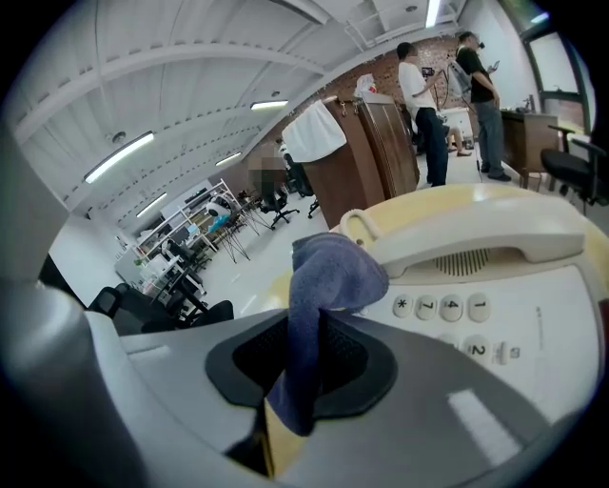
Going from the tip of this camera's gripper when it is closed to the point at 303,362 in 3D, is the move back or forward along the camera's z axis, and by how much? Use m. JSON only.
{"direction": "back", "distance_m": 0.027}

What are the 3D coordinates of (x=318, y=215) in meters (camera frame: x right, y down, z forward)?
(0.201, -0.348, 2.292)

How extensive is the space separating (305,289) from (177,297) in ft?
6.263

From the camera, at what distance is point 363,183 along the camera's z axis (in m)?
0.650

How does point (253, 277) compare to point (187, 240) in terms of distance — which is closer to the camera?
point (253, 277)

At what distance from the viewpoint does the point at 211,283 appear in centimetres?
220.5

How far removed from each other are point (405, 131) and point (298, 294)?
5.542 feet

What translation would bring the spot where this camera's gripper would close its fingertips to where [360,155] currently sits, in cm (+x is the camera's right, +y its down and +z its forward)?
(27.1, -45.0, 51.2)

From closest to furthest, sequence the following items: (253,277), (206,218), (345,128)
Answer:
(345,128) < (253,277) < (206,218)

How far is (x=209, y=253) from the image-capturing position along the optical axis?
12.701 ft

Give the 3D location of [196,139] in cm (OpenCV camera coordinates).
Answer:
(-273.4, -244.2, 263.7)

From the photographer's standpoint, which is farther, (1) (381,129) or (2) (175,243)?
(2) (175,243)

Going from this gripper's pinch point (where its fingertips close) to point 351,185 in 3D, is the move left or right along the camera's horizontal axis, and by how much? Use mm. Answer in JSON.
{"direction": "right", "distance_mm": 242}

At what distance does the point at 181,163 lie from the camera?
10.060 ft

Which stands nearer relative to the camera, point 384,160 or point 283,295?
point 283,295

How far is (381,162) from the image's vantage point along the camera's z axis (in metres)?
0.732

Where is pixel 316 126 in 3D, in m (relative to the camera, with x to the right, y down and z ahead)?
(0.047, -0.492, 0.541)

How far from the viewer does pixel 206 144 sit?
10.337 ft

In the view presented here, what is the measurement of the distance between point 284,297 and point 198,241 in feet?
15.523

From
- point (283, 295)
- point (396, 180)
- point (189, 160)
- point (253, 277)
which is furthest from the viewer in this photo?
point (189, 160)

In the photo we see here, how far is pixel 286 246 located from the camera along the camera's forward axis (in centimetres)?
199.9

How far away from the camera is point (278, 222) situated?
297.7 cm

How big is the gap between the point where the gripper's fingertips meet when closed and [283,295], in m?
0.130

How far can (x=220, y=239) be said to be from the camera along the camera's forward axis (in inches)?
167.14

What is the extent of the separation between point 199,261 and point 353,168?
421.5cm

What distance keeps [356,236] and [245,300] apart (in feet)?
5.188

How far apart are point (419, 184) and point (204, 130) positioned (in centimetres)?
440.3
